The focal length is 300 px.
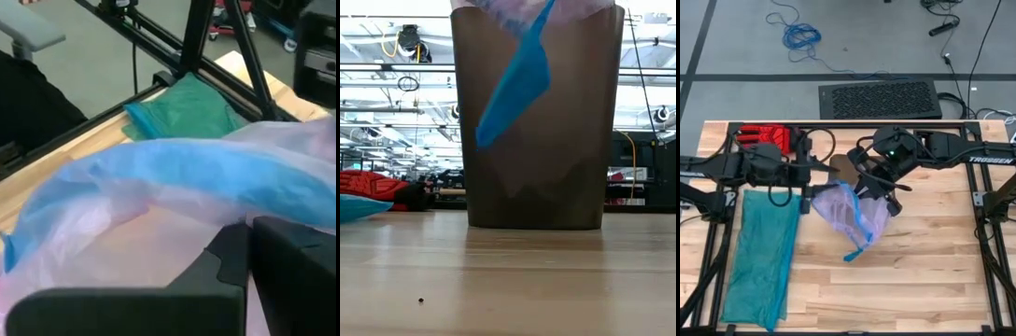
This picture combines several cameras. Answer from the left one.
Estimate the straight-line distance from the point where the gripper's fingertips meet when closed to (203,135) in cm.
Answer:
45.1

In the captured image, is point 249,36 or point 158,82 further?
point 158,82

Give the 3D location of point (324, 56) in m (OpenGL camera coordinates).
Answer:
(0.083, 0.060, -0.150)

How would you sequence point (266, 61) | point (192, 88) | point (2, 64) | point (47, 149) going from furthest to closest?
point (266, 61)
point (2, 64)
point (192, 88)
point (47, 149)

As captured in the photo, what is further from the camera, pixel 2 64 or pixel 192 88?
pixel 2 64

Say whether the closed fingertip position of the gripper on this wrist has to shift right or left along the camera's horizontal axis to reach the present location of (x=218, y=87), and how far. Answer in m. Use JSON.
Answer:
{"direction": "right", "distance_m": 0.080}

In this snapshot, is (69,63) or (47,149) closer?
(47,149)

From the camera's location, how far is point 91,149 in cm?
51.5

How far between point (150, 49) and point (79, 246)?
0.632 metres

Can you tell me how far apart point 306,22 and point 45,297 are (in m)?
0.162

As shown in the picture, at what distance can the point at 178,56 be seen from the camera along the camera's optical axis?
67.3 cm

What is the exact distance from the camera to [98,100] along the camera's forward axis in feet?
5.572

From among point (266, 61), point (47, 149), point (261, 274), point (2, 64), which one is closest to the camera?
point (261, 274)

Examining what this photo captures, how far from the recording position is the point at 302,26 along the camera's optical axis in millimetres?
147

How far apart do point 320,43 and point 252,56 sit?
40.6 centimetres

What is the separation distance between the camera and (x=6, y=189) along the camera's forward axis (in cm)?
45.6

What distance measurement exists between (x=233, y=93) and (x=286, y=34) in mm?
2043

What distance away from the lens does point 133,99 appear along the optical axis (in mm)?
603

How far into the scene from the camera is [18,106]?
2.337 ft

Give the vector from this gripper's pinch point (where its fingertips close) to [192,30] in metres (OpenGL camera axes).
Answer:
(0.021, 0.288, -0.484)

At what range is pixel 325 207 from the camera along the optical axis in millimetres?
102

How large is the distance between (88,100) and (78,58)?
1.181 feet

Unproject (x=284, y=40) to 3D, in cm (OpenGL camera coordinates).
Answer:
(96.4, 106.4, -239.8)

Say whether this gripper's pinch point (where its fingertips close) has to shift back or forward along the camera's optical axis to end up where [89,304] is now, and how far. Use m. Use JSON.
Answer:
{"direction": "back", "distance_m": 0.068}

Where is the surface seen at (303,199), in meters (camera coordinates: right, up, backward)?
(0.050, -0.011, -0.104)

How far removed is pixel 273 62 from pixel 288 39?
0.318 m

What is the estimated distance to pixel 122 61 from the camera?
1.919 metres
